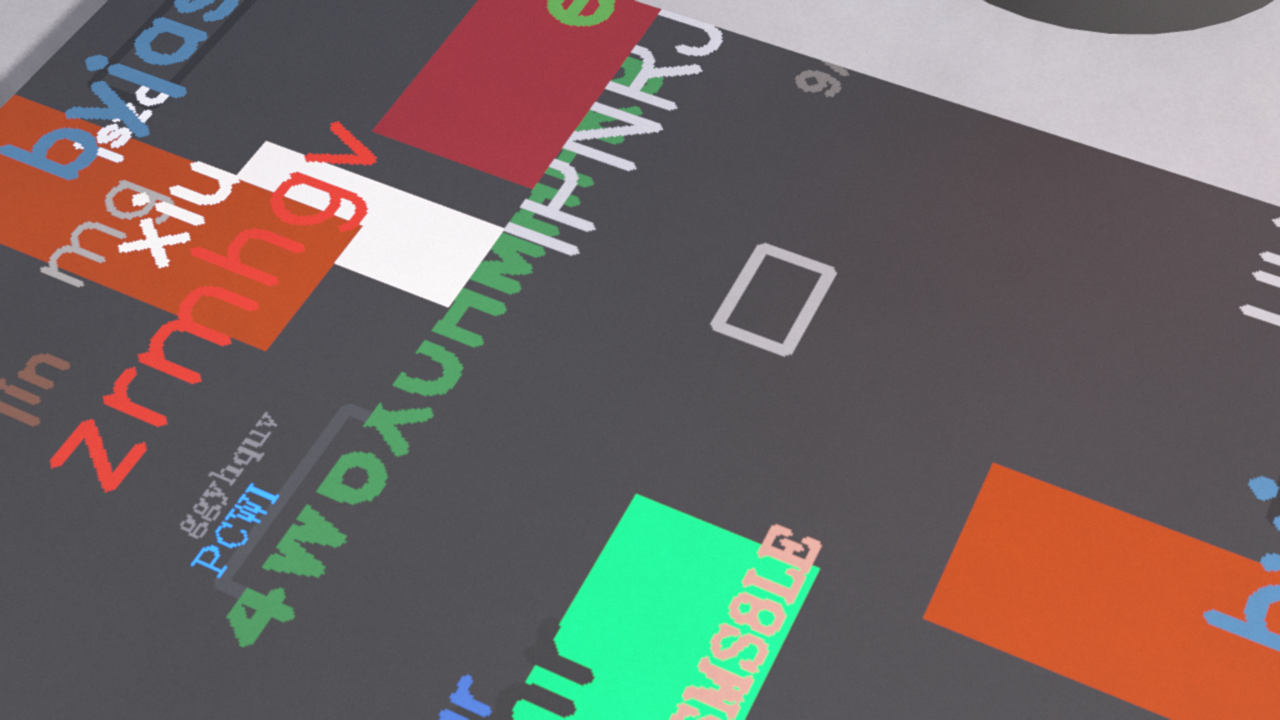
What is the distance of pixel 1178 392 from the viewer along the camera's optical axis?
0.229m

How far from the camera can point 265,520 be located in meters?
0.220

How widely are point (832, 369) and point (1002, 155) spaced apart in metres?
0.046

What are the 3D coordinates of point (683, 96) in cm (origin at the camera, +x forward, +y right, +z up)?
(26.3, 0.6, 3.9)

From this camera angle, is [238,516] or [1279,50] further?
[1279,50]

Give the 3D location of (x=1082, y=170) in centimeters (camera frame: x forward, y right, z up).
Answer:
(25.3, 6.2, 2.7)

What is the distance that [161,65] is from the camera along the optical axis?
0.269 meters

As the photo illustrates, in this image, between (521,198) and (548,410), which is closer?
(548,410)

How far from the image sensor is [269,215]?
0.250 metres

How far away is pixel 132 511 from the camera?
221mm

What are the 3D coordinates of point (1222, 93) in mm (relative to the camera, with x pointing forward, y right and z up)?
(277, 90, 41)

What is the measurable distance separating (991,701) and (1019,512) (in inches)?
1.02

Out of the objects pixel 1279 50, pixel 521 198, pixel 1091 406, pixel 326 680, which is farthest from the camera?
pixel 1279 50

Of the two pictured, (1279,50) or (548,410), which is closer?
(548,410)

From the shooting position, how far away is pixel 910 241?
24.6 centimetres

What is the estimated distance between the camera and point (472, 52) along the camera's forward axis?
0.885 ft

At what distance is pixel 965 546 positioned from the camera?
21.6cm

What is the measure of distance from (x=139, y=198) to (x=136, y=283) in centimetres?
1.6

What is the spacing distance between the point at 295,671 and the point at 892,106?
119 millimetres

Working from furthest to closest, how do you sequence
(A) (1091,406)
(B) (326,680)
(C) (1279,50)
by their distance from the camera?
(C) (1279,50), (A) (1091,406), (B) (326,680)

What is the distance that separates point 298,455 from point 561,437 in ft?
0.108

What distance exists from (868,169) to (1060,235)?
0.093 feet

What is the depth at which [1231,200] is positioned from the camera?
249 millimetres
